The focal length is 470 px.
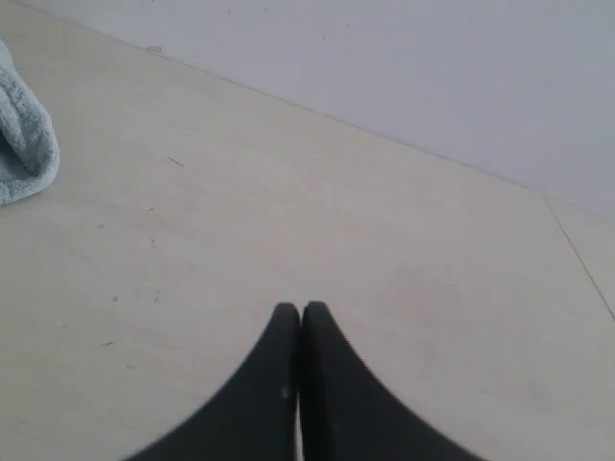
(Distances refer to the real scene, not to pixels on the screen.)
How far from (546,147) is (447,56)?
200mm

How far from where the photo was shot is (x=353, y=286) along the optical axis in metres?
0.40

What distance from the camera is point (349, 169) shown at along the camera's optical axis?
56.3cm

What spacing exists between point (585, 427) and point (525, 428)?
59 mm

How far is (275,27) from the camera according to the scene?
61.5cm

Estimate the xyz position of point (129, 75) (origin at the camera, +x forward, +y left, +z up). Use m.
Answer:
(0.571, 0.212, 0.163)

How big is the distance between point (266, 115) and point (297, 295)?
309 mm

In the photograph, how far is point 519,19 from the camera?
57.5 cm

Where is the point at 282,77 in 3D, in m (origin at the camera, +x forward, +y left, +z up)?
(0.654, 0.032, 0.186)

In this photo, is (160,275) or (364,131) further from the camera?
(364,131)

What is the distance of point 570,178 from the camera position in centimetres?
69.4

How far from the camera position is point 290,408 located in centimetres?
7.3

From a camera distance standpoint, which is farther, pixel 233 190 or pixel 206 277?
pixel 233 190

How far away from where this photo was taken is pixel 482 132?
668 mm

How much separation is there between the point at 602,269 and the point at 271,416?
2.021 ft

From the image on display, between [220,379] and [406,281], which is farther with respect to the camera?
[406,281]

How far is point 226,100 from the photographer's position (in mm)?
606

